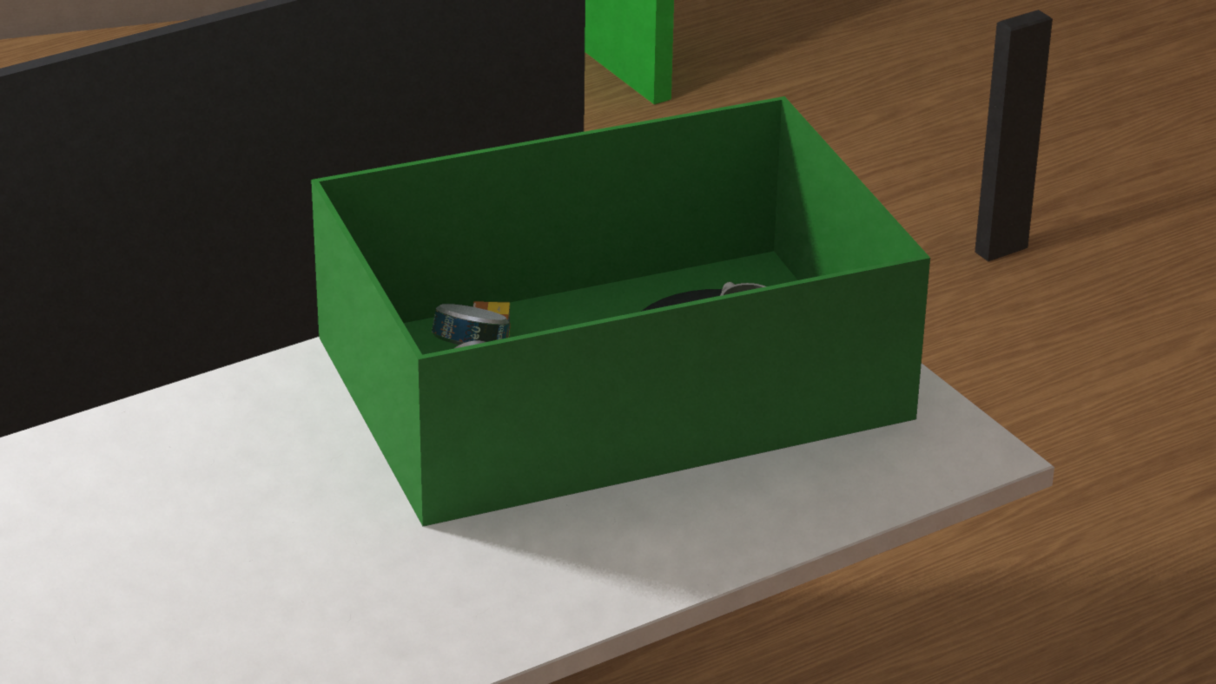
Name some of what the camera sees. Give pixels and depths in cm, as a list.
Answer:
- can [468,324]: 330.4 cm

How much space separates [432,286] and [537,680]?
67.2 centimetres

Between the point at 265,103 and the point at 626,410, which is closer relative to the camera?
the point at 626,410

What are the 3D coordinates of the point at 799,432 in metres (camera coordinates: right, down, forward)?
(0.218, 0.103, 3.322)

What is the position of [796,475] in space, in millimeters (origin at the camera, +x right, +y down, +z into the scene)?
(212, 150, 3282)

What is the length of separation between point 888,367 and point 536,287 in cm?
48.9

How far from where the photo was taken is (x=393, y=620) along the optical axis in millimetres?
3056

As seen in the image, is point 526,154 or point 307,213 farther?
point 307,213

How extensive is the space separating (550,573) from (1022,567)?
1.701 metres

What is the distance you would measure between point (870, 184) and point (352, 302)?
8.238 ft

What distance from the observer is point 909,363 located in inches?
131.00

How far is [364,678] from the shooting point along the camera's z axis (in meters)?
2.977

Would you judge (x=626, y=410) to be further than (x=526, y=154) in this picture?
No

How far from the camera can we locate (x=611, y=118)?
587.9 cm

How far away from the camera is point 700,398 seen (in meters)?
3.242

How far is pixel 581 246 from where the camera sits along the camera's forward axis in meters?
3.566

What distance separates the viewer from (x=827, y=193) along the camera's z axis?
3481mm

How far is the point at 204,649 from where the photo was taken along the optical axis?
301.2 cm
